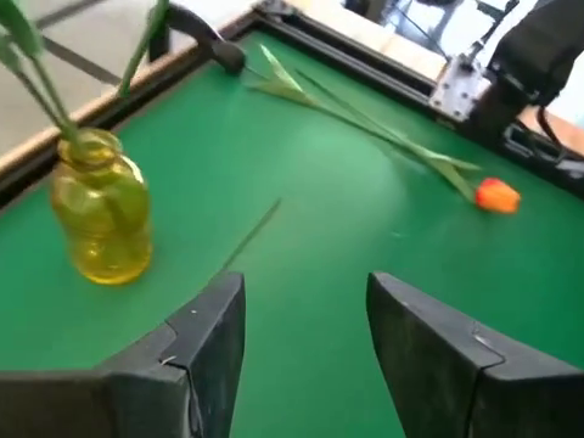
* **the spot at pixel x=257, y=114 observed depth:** 479 millimeters.
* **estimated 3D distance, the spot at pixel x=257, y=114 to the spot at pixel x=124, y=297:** 270 millimeters.
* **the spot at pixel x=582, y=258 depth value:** 475 millimeters.
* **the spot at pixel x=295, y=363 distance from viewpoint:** 316 millimeters.
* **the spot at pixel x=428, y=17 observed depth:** 2479 millimeters.
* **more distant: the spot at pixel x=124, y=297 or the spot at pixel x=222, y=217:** The spot at pixel x=222, y=217.
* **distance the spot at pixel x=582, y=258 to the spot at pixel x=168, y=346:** 547 millimeters.
